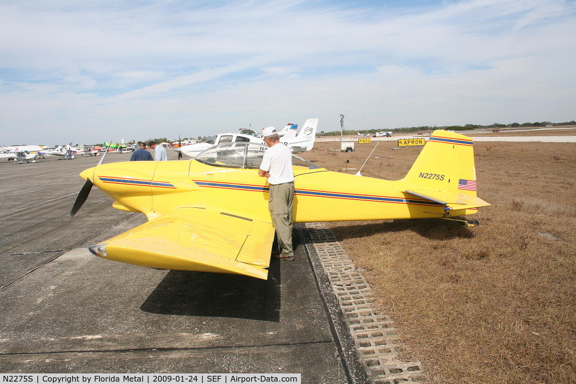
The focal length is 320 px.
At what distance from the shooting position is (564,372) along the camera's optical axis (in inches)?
93.1

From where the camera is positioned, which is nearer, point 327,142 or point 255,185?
point 255,185

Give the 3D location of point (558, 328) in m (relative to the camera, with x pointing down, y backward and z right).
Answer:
(1.26, -2.92, 2.50)

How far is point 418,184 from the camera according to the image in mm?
5582

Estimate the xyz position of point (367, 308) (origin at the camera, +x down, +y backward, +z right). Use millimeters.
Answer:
(1258, -3395, 855)

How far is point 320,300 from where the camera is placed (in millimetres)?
3639

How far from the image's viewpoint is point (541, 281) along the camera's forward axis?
3.80 metres

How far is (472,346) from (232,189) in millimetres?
3567

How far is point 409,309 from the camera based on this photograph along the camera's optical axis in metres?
3.26

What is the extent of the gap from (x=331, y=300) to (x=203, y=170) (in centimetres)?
280

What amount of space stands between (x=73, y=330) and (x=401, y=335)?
3147 mm

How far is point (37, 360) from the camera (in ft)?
8.69

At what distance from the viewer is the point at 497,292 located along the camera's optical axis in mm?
3574

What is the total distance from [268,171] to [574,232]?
18.3ft

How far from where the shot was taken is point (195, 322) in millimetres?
3229

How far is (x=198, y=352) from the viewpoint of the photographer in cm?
274

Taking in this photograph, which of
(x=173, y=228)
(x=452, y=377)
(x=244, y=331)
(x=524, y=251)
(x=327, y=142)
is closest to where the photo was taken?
(x=452, y=377)

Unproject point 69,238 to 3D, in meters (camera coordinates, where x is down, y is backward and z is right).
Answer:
(0.89, -6.05, -4.19)

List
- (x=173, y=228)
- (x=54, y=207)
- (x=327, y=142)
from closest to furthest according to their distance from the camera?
(x=173, y=228)
(x=54, y=207)
(x=327, y=142)

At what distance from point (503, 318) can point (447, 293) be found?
23.2 inches

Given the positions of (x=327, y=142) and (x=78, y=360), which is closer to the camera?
(x=78, y=360)

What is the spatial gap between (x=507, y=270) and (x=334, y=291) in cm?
232

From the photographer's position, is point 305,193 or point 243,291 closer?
point 243,291
